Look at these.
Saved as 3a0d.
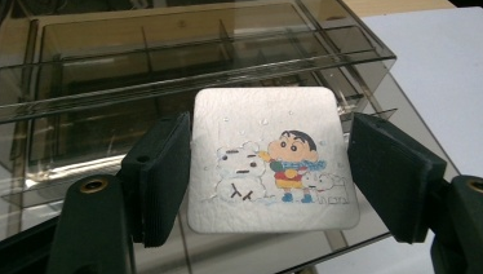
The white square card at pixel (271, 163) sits 3.6 inches from the camera.
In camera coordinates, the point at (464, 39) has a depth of 15.0 inches.
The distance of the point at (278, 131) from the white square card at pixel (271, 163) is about 0.5 inches.
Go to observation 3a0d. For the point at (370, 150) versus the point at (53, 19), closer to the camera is the point at (370, 150).
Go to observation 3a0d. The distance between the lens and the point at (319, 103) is 3.9 inches.
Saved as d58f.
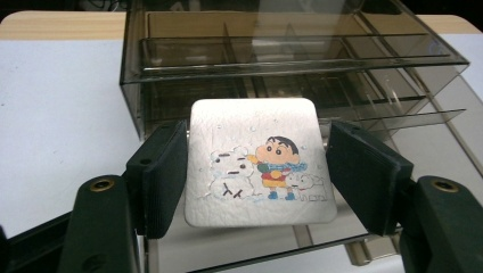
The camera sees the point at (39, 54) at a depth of 10.7 inches.
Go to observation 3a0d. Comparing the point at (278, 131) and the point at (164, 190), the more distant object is the point at (278, 131).
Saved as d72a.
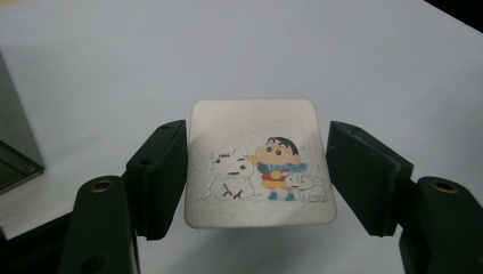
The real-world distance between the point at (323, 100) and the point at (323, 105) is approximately 0.2 inches.
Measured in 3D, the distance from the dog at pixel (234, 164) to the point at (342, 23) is 8.4 inches.
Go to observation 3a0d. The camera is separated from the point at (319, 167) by 3.6 inches.
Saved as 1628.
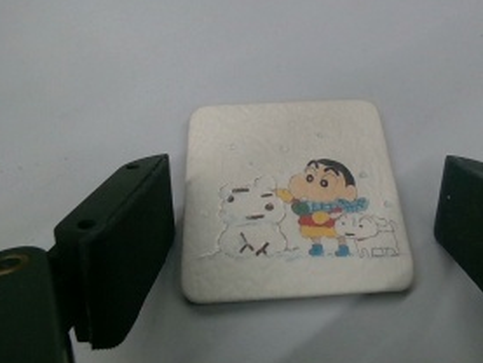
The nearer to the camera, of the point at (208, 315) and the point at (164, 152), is the point at (208, 315).
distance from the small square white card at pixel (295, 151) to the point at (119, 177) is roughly 1.9 inches
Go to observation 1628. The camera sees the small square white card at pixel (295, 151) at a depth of 4.2 inches.
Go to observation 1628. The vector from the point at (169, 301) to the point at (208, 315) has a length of 0.4 inches.
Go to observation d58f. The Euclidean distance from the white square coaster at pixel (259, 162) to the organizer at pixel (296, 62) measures 3.4 inches.
